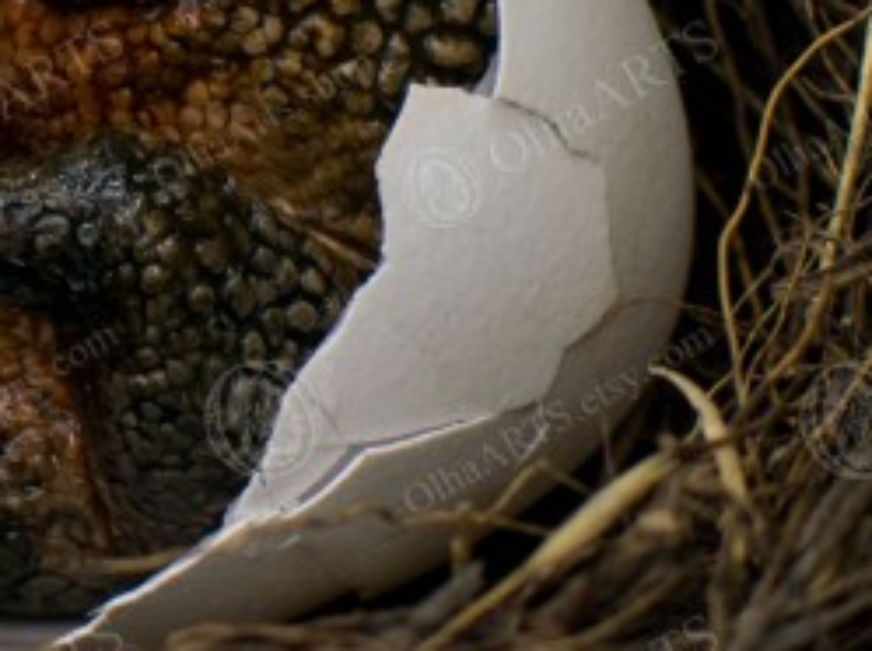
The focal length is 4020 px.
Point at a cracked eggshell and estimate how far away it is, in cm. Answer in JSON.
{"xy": [467, 313], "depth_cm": 29.7}
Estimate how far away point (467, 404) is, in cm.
29.8
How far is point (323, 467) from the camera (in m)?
0.29
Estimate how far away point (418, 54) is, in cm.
31.1
